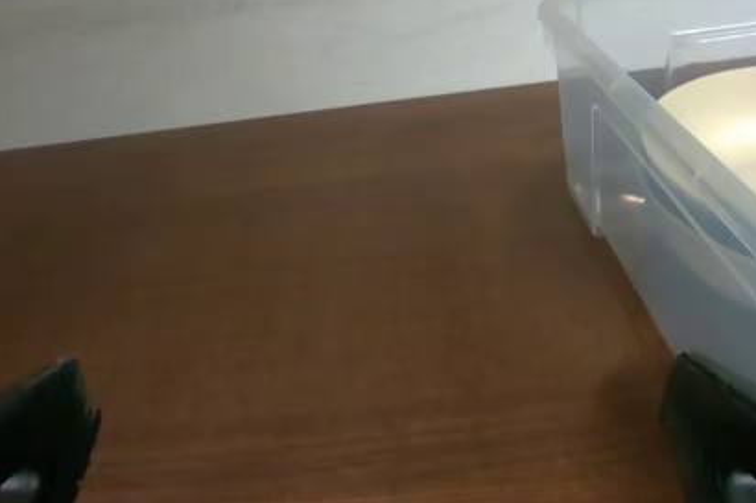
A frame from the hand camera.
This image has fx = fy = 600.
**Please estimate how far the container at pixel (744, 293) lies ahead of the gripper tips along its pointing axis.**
8.9 centimeters

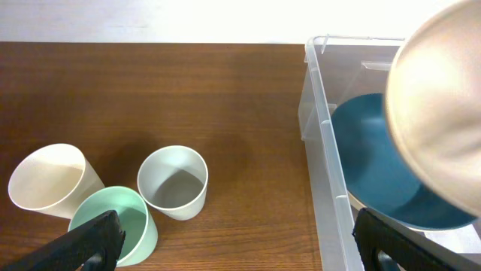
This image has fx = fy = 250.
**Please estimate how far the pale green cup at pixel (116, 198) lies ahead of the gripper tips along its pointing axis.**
14.4 centimeters

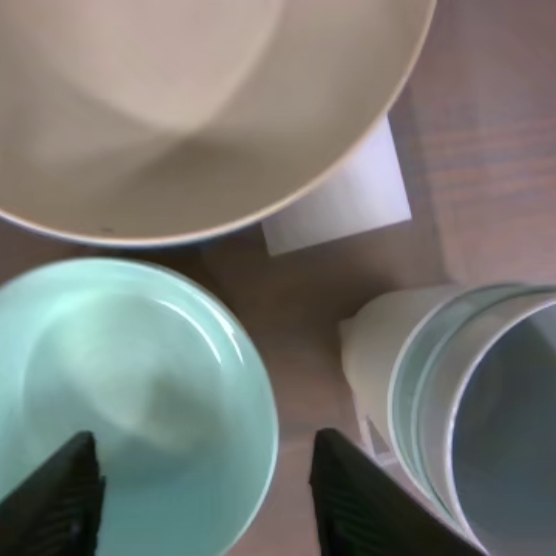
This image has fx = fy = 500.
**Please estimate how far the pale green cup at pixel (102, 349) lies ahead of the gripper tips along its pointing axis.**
13.1 centimeters

